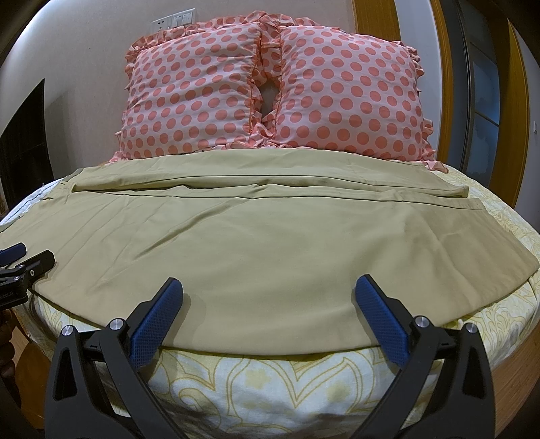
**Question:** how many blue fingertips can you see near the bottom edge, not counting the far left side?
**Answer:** two of them

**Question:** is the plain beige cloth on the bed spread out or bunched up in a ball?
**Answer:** it's spread out across the bed, with a few creases.

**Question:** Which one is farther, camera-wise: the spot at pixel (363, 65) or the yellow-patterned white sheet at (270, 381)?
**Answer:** the spot at pixel (363, 65)

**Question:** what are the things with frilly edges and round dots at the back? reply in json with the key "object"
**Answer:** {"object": "pillows"}

